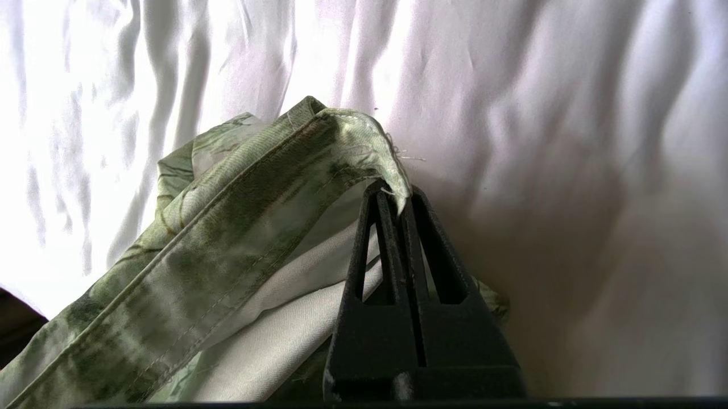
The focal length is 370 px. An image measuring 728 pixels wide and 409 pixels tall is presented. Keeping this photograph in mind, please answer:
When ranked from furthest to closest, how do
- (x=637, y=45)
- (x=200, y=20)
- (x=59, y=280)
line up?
(x=59, y=280) → (x=200, y=20) → (x=637, y=45)

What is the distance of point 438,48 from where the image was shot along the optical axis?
0.551 ft

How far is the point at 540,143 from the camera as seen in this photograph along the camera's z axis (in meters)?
0.165

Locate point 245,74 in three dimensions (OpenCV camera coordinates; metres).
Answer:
(-0.074, -0.082, 0.226)

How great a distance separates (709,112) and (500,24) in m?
0.087

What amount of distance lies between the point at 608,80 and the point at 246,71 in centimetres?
19.3

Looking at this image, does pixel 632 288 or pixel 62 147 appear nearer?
pixel 632 288

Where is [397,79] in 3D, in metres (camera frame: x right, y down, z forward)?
(0.016, -0.062, 0.181)

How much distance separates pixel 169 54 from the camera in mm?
244

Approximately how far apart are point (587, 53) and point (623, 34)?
13mm

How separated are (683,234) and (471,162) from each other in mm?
93

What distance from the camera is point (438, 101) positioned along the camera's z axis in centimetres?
17.5

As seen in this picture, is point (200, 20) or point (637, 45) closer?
point (637, 45)

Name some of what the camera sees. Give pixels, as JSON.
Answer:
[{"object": "shirt", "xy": [227, 226]}]

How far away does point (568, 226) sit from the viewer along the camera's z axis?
17.0 cm

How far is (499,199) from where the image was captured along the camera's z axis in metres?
0.179

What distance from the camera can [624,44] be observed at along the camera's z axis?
0.143 meters

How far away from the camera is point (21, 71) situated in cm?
32.1
